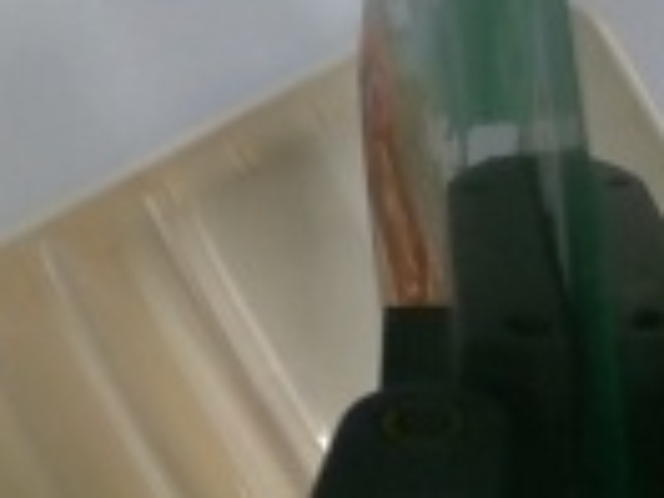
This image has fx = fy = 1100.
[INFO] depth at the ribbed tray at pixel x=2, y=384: 0.332 m
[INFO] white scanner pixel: can't see any white scanner
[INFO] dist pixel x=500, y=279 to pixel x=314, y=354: 0.245 m
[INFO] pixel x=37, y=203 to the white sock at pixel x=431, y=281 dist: not in frame
